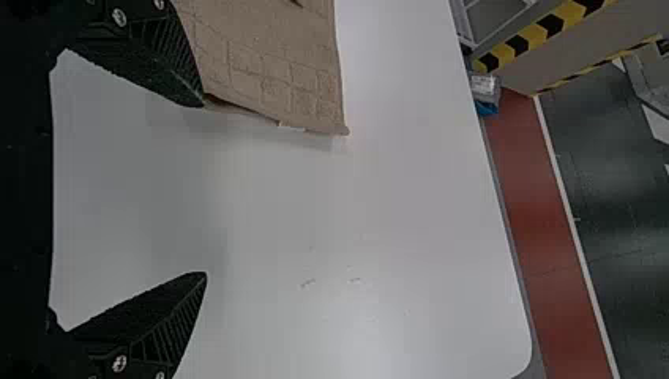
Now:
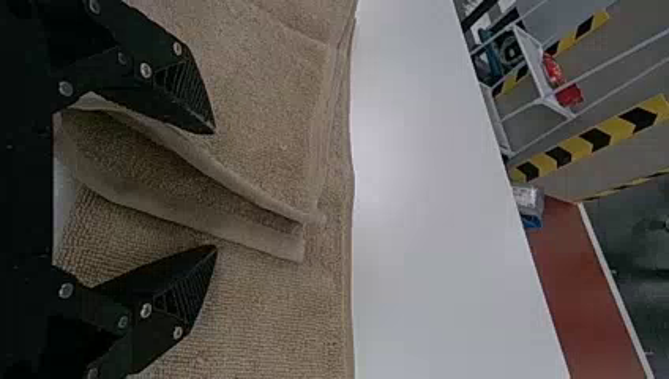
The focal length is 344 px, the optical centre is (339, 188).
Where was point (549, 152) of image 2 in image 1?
[509, 41]
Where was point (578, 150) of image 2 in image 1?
[534, 38]
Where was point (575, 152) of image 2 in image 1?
[531, 39]
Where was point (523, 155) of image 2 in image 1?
[485, 46]
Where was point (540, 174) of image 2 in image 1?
[499, 65]
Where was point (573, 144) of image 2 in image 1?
[530, 31]
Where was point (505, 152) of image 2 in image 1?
[469, 44]
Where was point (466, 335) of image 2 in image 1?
[410, 84]
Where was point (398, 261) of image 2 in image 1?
[364, 30]
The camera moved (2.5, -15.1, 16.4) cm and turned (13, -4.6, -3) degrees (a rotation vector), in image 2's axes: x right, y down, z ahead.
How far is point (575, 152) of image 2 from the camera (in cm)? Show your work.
Same point in image 1: (531, 39)
Lens distortion: small
With the camera's turn undone = (531, 39) rotated by (-13, 4.6, 3) degrees = (560, 130)
Parallax in y = 130 - 152 = -22 px
Pixels from centre = 130 - 188 = -58 px
Depth = (focal length * move down - pixels from centre * move ahead) / parallax = (344 * (-15.1) - (-58) * 16.4) / (-22) = (-5194.4 - (-951.2)) / (-22) = -4243.2 / (-22) = 192.9 cm
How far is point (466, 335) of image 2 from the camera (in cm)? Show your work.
Same point in image 1: (410, 84)
Lens distortion: small
With the camera's turn undone = (410, 84) rotated by (-13, 4.6, 3) degrees = (439, 168)
Parallax in y = 168 - 335 = -167 px
Pixels from centre = 168 - 188 = -20 px
Depth = (focal length * move down - pixels from centre * move ahead) / parallax = (344 * (-15.1) - (-20) * 16.4) / (-167) = (-5194.4 - (-328)) / (-167) = -4866.4 / (-167) = 29.1 cm
